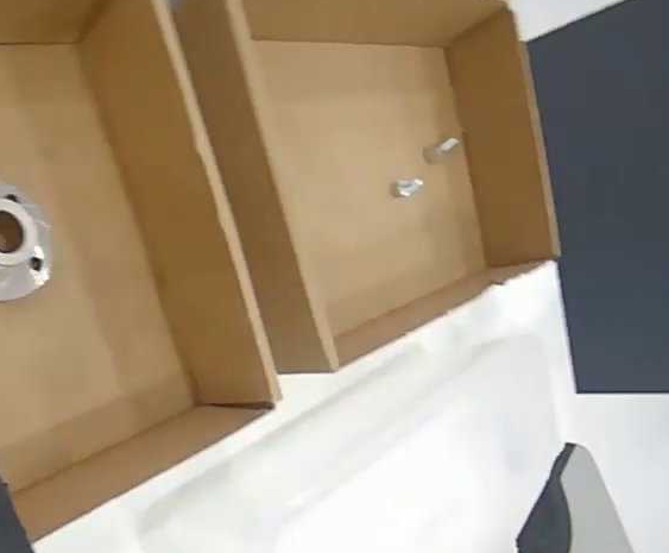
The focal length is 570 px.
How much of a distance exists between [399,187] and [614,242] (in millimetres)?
904

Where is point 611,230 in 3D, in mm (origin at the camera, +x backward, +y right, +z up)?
(-1239, 547, 86)

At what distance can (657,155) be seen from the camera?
1168 millimetres

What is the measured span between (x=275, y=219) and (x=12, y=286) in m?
0.136

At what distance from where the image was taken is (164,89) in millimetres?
283

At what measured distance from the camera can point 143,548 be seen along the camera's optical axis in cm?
28.0

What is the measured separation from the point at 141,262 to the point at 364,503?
0.247 m

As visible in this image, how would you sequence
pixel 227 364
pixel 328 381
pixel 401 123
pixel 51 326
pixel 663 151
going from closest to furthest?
pixel 51 326
pixel 227 364
pixel 328 381
pixel 401 123
pixel 663 151

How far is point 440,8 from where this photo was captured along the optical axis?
1.621 ft

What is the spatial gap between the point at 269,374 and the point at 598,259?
1137mm

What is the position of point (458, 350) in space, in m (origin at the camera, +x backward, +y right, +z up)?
(-0.554, 0.117, -0.069)

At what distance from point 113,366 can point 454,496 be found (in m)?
0.355

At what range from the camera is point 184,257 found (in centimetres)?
30.1

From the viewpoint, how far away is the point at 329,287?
0.425m

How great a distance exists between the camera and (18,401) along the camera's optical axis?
25.0cm

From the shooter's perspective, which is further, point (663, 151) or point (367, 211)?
point (663, 151)

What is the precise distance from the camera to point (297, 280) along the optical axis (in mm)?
315

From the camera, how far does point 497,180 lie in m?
0.569

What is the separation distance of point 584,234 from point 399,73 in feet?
2.894

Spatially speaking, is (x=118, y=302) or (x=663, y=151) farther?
(x=663, y=151)

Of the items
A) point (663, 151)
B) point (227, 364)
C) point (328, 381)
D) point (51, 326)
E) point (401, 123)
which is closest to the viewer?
point (51, 326)

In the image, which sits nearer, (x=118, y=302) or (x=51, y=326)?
(x=51, y=326)

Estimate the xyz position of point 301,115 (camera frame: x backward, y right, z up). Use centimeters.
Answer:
(-43.2, -2.4, 10.9)
